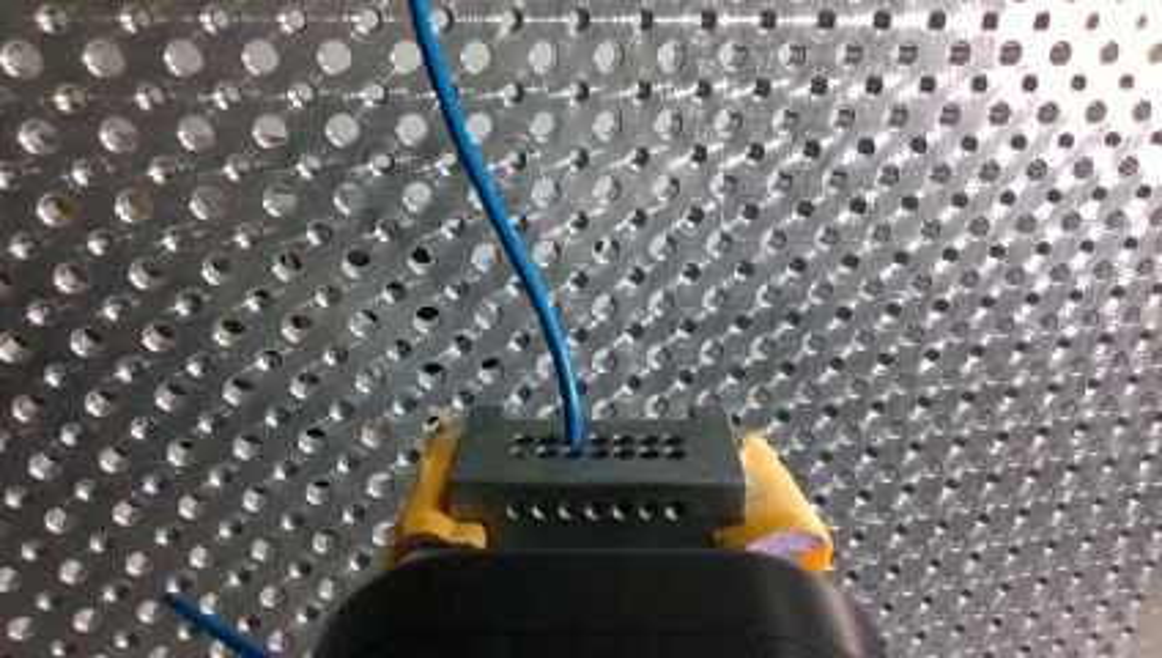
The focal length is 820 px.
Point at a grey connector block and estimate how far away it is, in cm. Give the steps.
Pixel: (648, 486)
Opposite edges: (453, 477), (744, 477)
Apparent span = 744 − 453 = 291 px
Actual span ≈ 4.0 cm
Depth = focal length × actual span / apparent span = 820 × 4.0 / 291 = 11.3 cm
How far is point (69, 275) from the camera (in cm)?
24.3
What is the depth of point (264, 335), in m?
0.259
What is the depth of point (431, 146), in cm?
24.9
